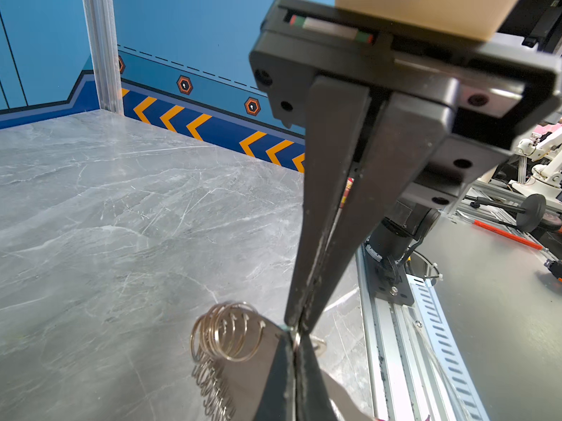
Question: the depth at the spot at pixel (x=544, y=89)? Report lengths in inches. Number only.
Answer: 2.6

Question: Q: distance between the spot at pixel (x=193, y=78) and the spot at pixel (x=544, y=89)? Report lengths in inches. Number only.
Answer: 29.2

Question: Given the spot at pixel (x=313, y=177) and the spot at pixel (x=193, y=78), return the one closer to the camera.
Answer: spot at pixel (x=313, y=177)

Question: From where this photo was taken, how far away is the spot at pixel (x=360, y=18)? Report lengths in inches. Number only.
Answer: 3.1

